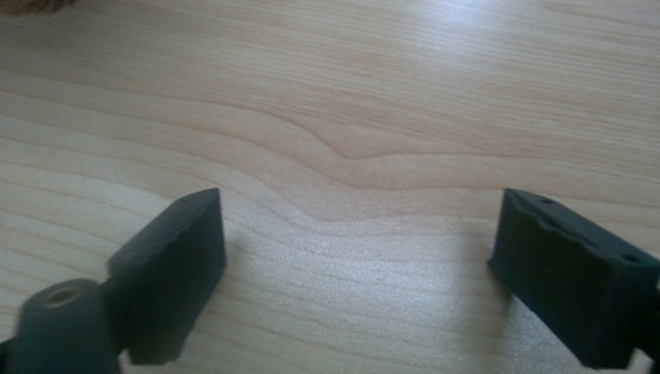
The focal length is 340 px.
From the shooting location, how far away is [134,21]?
0.155 meters

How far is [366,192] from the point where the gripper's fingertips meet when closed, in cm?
0.6

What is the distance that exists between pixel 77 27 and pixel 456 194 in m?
0.179

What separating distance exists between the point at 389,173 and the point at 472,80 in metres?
0.058

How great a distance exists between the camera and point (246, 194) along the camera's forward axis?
11.3 centimetres

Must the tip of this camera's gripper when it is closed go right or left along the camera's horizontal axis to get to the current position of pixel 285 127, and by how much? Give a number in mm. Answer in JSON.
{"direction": "left", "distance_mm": 25}

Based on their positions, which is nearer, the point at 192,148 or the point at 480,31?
the point at 192,148

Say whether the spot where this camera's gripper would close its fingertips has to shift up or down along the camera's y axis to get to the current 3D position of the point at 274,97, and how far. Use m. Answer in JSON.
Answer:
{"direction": "up", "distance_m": 0.042}

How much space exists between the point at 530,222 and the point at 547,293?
15mm

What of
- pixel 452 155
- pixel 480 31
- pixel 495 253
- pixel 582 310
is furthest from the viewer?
pixel 480 31

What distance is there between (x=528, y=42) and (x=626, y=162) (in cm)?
6.5

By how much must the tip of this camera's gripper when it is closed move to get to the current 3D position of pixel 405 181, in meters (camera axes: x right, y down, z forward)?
(0.017, -0.008, 0.003)

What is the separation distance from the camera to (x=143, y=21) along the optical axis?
0.509 feet

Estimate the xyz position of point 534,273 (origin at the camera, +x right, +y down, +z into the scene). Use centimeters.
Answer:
(4.6, 1.9, 7.5)

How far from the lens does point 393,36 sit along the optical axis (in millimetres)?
150

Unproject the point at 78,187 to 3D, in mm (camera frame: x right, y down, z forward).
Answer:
(-85, 0, 114)

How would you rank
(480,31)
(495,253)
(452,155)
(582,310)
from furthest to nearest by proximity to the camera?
(480,31), (452,155), (495,253), (582,310)

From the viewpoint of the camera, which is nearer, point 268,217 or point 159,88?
point 268,217

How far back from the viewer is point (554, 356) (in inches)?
3.51

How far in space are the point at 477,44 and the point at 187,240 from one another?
0.468ft

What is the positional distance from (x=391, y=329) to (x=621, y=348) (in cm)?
4.9

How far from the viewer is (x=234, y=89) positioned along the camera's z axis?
13.5 cm

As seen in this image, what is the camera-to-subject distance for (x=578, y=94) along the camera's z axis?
134mm

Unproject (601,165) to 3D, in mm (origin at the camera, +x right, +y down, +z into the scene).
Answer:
(95, -7, 118)

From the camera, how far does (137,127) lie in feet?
0.414

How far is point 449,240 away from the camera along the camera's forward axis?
4.13 inches
